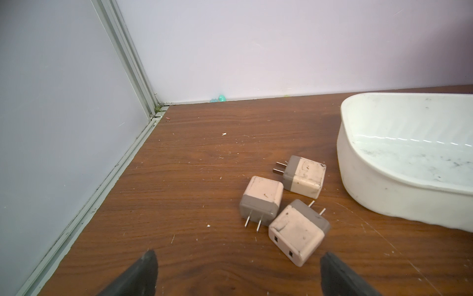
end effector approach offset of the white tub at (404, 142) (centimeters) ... 16.9
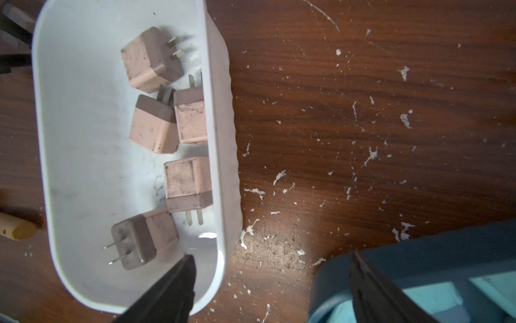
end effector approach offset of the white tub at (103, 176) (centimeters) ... 10.1
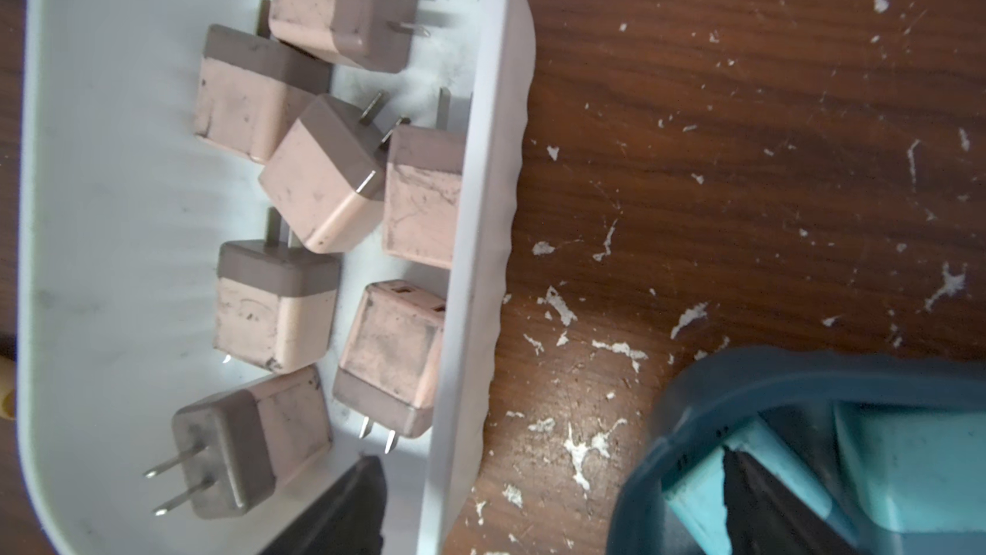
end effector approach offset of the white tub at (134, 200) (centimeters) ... 8.8
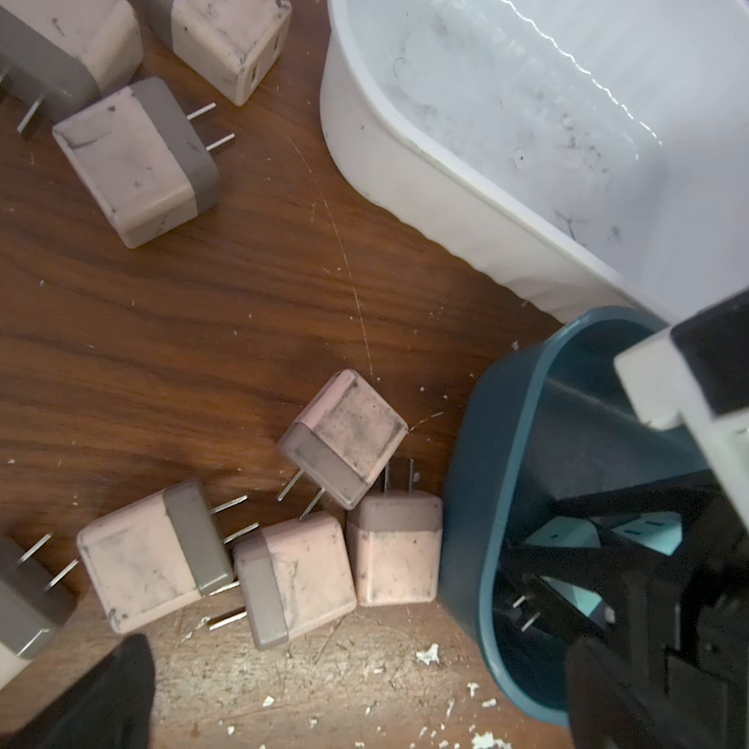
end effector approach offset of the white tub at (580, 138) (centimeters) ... 23.0
